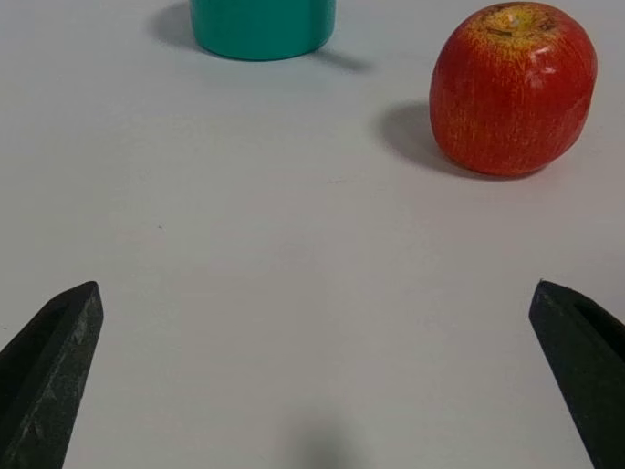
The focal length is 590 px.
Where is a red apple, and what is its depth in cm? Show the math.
Position in the image: (513, 78)
Edge pixels: (434, 72), (589, 104)
Size in the image = √((589 − 434)² + (104 − 72)²) = 158 px
Real size ≈ 7.4 cm
Depth = focal length × real size ÷ size in the image = 590 × 7.4 ÷ 158 = 27.6 cm
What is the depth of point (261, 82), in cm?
38.9
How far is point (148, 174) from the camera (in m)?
0.320
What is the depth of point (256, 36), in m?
0.398
